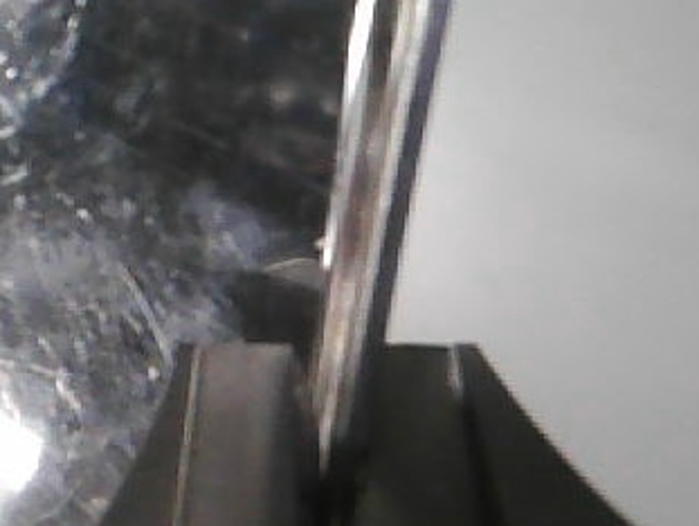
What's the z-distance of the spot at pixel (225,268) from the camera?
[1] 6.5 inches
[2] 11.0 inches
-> 1
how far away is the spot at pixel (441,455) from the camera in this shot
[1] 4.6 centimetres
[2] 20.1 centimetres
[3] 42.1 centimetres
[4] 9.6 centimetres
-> 4
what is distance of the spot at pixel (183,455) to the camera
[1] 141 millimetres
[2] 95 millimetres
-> 2
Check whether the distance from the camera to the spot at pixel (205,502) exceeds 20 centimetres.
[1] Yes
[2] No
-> 2
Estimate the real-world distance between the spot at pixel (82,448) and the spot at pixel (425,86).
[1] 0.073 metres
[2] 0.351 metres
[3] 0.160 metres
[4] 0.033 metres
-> 1
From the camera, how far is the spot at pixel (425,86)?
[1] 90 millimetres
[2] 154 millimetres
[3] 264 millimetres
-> 2
